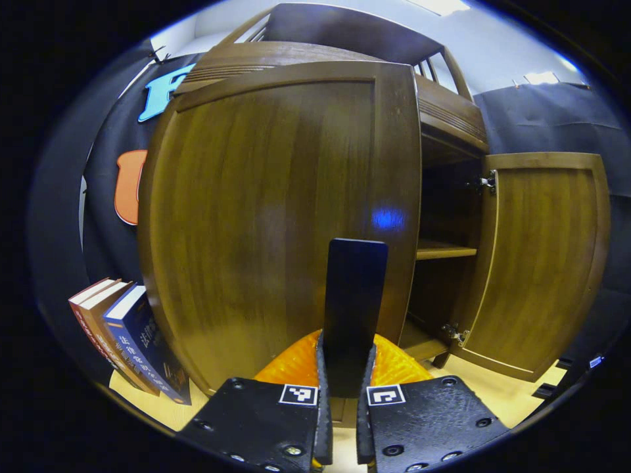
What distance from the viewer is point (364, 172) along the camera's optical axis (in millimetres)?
136

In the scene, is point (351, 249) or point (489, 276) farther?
point (489, 276)

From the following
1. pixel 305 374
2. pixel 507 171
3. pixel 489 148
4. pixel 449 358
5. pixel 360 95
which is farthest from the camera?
pixel 449 358

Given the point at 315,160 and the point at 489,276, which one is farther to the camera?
the point at 489,276

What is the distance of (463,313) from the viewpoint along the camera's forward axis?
0.348 m

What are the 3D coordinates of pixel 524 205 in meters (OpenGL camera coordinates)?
(0.365, 0.067, -0.230)

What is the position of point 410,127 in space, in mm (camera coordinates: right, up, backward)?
(70, 97, -131)

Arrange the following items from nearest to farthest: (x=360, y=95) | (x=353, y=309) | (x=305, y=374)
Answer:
(x=305, y=374) → (x=353, y=309) → (x=360, y=95)

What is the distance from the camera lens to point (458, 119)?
265mm

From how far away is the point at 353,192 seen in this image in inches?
5.42

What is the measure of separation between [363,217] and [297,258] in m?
0.055

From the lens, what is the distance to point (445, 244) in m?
0.389

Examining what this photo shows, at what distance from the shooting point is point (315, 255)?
14.1 cm

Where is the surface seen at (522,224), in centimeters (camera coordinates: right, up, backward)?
(36.1, 2.7, -23.6)

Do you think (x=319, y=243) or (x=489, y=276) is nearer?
(x=319, y=243)

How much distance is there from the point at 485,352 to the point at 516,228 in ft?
1.017

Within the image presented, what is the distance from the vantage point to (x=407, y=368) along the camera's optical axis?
0.252 feet

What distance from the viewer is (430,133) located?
10.28 inches

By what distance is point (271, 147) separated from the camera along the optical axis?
0.447ft

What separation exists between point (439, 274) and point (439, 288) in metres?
0.042

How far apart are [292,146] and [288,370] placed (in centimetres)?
15.7

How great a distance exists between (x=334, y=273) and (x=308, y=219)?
5.0 cm
